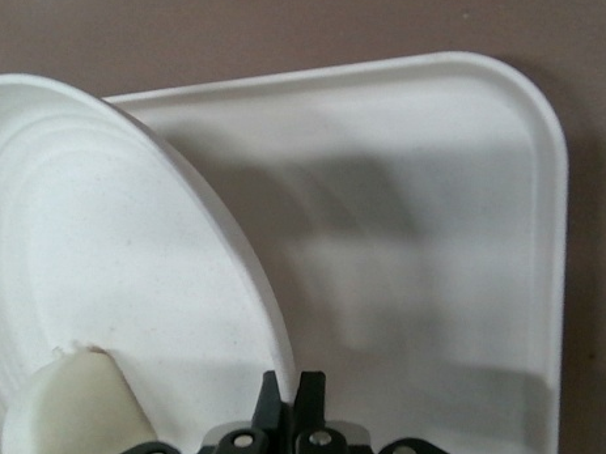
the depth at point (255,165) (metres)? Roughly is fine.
0.20 metres.
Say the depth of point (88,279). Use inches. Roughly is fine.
7 inches.
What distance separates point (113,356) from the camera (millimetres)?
194 millimetres.
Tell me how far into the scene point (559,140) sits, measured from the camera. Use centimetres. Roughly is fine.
14 centimetres.
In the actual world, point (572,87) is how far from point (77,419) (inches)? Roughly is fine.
8 inches.
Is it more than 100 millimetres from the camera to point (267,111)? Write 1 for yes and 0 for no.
1
